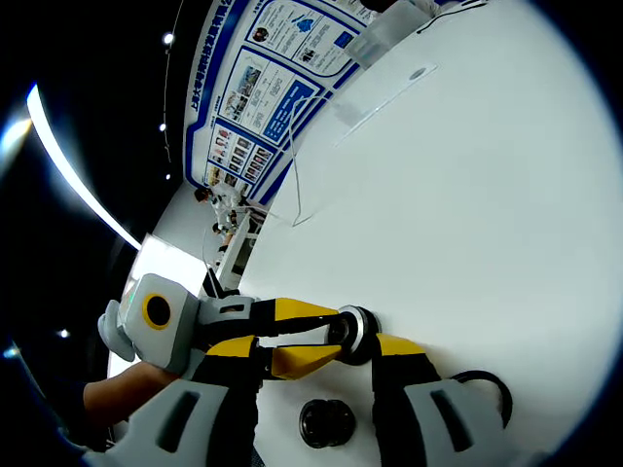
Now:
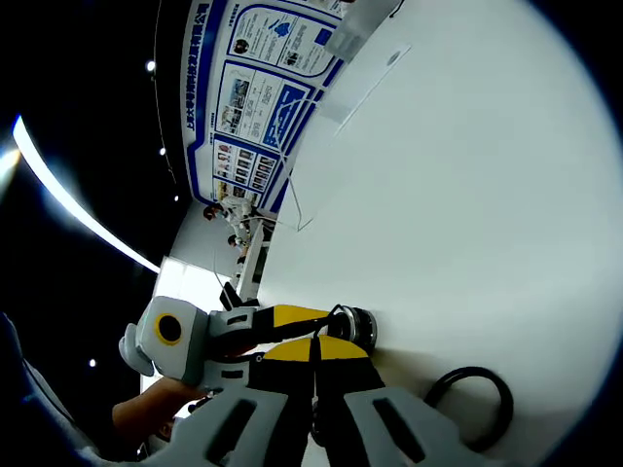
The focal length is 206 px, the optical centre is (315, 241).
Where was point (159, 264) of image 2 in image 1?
[141, 241]
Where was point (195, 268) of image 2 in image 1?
[177, 249]
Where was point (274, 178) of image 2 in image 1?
[268, 171]
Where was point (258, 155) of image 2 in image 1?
[256, 145]
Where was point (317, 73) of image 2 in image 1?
[330, 74]
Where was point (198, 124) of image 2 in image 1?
[202, 105]
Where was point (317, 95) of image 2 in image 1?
[325, 96]
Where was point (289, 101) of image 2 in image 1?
[297, 97]
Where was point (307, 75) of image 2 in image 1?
[319, 74]
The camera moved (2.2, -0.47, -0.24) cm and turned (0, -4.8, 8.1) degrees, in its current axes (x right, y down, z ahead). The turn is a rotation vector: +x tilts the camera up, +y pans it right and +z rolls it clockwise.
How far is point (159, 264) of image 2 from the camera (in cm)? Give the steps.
Match in image 1: (141, 241)
Lens distortion: too large to triangulate
Depth by eye ~ 350.0 cm
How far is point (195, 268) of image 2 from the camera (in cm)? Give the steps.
Match in image 1: (177, 249)
Lens distortion: too large to triangulate
Depth by eye ~ 382.5 cm
